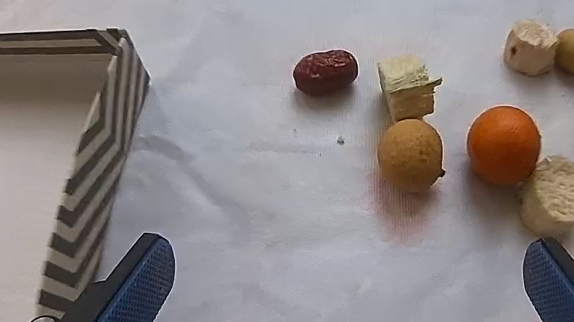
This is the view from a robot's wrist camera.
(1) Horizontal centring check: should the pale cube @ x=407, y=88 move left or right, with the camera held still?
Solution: Left.
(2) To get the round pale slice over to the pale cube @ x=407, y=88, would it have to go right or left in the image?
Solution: Left.
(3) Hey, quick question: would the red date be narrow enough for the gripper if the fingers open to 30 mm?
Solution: Yes.
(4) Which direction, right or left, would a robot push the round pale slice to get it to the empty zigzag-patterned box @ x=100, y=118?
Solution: Left.
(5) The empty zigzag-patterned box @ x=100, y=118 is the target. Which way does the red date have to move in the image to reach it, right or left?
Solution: Left.
